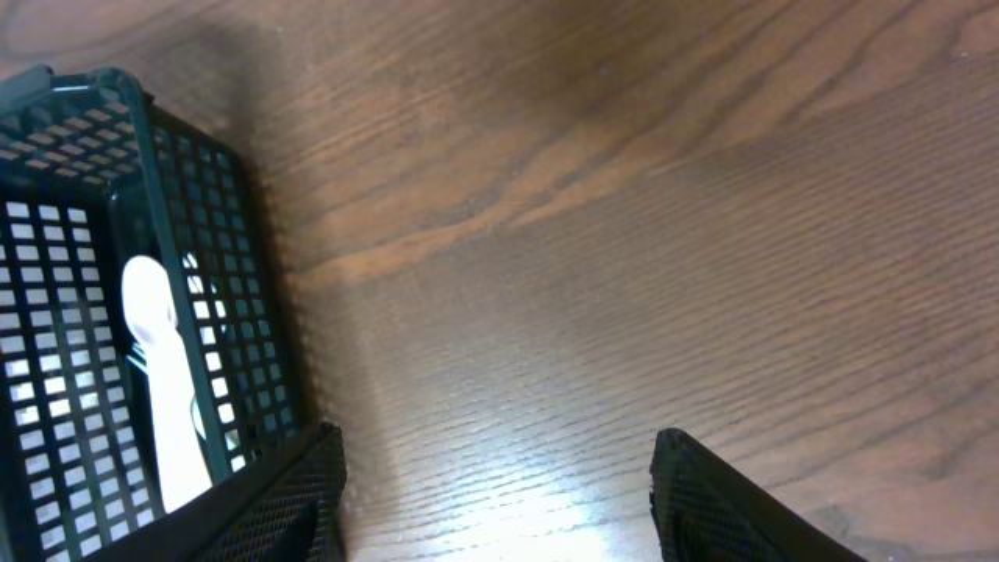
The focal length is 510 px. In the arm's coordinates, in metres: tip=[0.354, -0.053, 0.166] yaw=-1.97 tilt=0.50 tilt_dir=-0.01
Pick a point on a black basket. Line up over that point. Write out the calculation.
Black basket: pixel (122, 186)
Where the gripper would land: (562, 355)
Gap right in the picture: about -0.271 m
Gap up in the picture: about 0.096 m
Picture right, in the arm's axes = (cos(yaw), sin(yaw)) = (cos(-1.97), sin(-1.97)) = (-0.389, -0.921)
Picture up, in the arm's axes = (-sin(yaw), cos(yaw)) = (0.921, -0.389)
Move = gap right * picture right + gap up * picture up = -0.271 * (-0.389, -0.921) + 0.096 * (0.921, -0.389) = (0.194, 0.212) m
Goal = tip + move = (0.354, -0.053) + (0.194, 0.212) = (0.548, 0.159) m
Length of the move = sqrt(0.194^2 + 0.212^2) = 0.287 m
Lined up already (within 0.02 m)? 0.287 >= 0.02, so no
